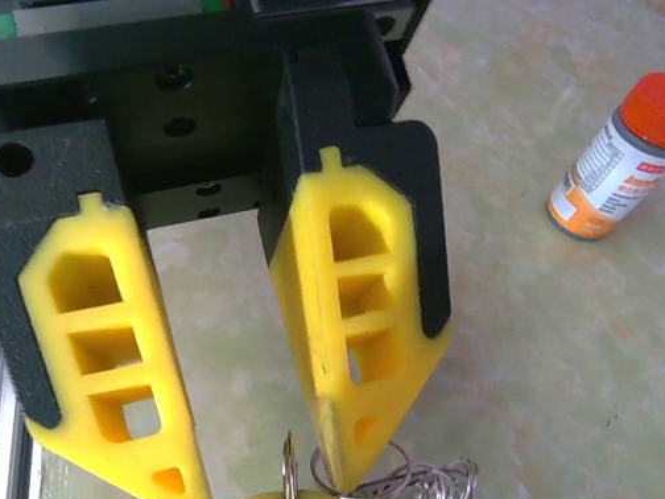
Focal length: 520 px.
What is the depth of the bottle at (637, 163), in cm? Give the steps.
Actual size ~ 4.9 cm
Edges: (599, 133), (659, 180)
Size in the image = sqrt((659 - 599)**2 + (180 - 133)**2) = 76 px
Distance = focal length * actual size / size in the image = 520 * 4.9 / 76 = 33.5 cm
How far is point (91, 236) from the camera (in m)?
0.085
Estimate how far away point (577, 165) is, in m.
0.369
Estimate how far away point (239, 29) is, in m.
0.088
